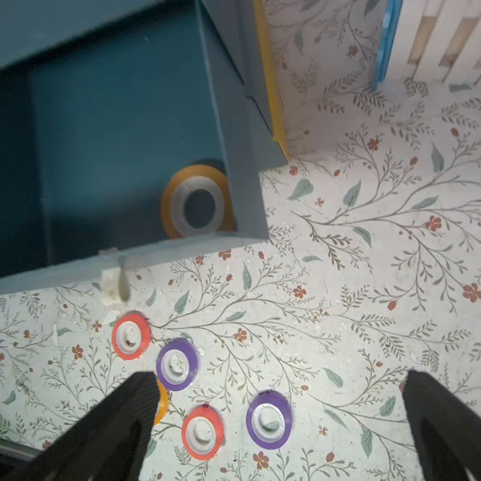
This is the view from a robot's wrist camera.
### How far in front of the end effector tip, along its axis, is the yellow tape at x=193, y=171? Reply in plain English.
0.130 meters.

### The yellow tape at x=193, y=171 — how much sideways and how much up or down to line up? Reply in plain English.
Move 0.064 meters to the left and 0.040 meters up to align with the yellow tape at x=193, y=171.

